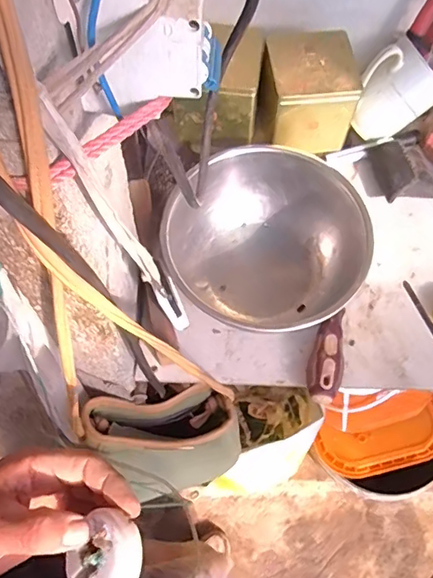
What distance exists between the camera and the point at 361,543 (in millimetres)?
1310

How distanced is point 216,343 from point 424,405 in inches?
21.08

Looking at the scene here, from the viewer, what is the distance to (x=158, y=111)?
26.2cm

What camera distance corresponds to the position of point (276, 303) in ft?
1.704

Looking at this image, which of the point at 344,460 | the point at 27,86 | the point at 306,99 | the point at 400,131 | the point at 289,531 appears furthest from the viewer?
the point at 289,531

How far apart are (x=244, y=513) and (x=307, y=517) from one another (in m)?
0.174

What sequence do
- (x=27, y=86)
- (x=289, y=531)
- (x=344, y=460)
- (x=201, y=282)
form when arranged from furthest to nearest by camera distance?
(x=289, y=531) > (x=344, y=460) > (x=201, y=282) > (x=27, y=86)

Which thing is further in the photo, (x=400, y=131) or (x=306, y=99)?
(x=400, y=131)

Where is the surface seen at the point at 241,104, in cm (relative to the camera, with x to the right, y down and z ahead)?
(2.5, -18.3, 48.7)

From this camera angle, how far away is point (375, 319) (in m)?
0.509

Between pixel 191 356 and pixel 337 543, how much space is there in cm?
110.4

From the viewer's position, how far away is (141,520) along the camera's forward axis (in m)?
1.300

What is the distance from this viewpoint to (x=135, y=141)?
0.598 m

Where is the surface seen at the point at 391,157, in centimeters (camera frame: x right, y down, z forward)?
(20.0, -15.0, 55.5)

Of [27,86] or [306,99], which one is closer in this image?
[27,86]

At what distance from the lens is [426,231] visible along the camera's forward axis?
1.826ft

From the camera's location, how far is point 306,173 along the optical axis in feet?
1.619

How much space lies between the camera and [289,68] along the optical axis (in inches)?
19.16

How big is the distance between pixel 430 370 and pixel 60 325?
1.170 feet

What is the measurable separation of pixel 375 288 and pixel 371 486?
493 mm

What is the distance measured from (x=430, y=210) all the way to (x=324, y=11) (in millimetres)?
261

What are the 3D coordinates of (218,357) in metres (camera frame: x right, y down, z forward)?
(0.002, 0.070, 0.493)

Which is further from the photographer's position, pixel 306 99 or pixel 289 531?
pixel 289 531
